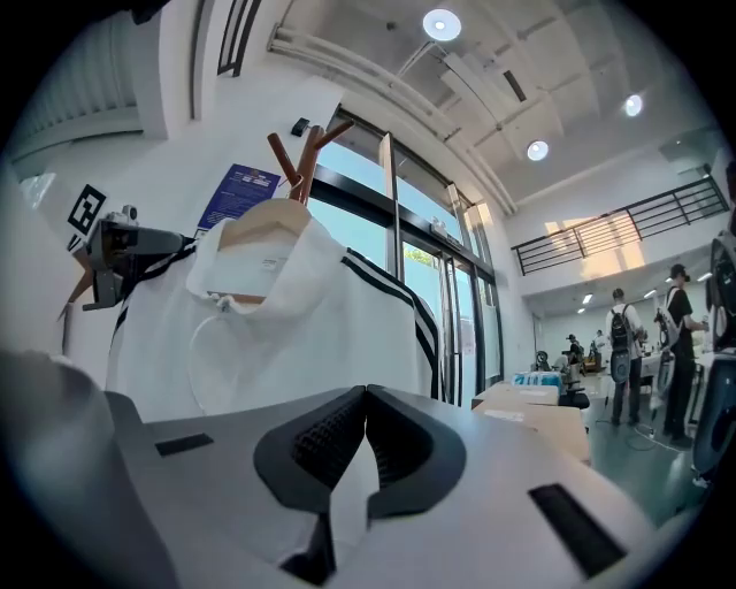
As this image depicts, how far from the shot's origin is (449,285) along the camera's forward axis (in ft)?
6.464

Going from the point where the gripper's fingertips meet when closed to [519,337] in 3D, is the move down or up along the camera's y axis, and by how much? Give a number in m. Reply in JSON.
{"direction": "down", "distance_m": 0.705}

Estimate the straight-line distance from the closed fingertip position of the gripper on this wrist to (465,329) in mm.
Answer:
2360

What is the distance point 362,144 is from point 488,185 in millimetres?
3026

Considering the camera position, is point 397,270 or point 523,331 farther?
point 523,331

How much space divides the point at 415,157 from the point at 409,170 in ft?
1.643

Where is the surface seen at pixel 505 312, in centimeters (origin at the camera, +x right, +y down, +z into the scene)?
(256.4, 25.7, 277.7)

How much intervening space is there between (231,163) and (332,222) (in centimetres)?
84.1

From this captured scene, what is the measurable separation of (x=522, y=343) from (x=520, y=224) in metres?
3.028

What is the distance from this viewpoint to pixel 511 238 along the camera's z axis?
365.7 centimetres

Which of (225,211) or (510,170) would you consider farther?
(510,170)

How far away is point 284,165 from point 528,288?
4.887 m

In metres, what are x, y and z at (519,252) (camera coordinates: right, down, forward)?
(3.769, -1.163, 3.489)

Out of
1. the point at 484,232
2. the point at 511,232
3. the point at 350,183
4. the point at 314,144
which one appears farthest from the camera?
the point at 511,232

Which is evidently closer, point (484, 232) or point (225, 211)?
point (225, 211)

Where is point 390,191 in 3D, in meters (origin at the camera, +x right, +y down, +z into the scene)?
(0.234, -1.193, 1.744)

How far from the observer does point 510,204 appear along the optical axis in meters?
3.444

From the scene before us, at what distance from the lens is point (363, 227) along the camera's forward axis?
154.3 centimetres

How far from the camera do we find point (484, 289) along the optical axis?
276.7 cm

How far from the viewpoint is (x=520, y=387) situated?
693 millimetres

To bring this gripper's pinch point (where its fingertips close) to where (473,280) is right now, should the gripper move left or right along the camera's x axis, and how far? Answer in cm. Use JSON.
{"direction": "right", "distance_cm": 159.1}

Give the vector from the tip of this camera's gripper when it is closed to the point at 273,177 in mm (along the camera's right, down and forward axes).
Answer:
(-537, -738, 684)

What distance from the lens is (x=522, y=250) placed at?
134.62 inches

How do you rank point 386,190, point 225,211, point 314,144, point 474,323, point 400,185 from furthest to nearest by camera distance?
point 474,323, point 400,185, point 386,190, point 225,211, point 314,144

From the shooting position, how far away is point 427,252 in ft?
6.387

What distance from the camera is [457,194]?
9.355ft

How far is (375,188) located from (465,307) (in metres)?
1.888
